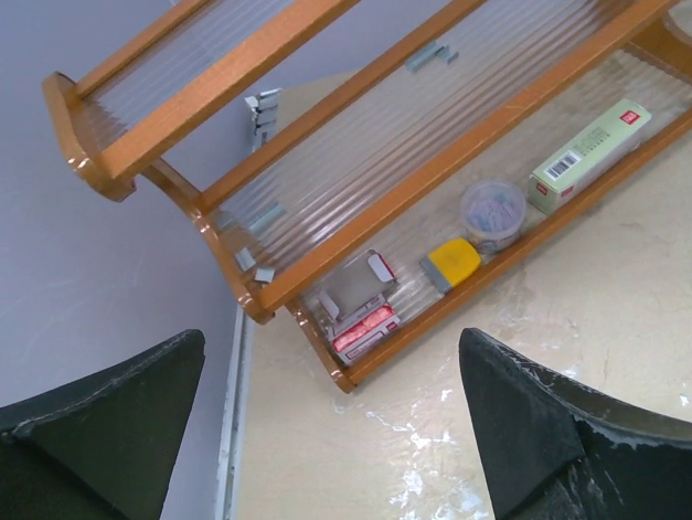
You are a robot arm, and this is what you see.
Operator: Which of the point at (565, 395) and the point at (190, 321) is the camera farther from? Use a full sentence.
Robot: Measured from the camera, the farther of the point at (565, 395) and the point at (190, 321) is the point at (190, 321).
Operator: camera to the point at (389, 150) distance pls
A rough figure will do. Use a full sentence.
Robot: In camera coordinates, the point at (389, 150) has a depth of 35 centimetres.
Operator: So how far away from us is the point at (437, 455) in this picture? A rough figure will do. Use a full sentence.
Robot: Relative to the camera, the point at (437, 455) sits at a depth of 38 centimetres.
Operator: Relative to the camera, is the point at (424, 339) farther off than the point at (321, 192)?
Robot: yes
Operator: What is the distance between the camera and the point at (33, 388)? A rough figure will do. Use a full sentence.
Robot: In this image, the depth of the point at (33, 388) is roughly 32 centimetres.
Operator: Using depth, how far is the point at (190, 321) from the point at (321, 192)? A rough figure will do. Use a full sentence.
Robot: As the crow flies, the point at (190, 321) to the point at (321, 192) is 25 centimetres.
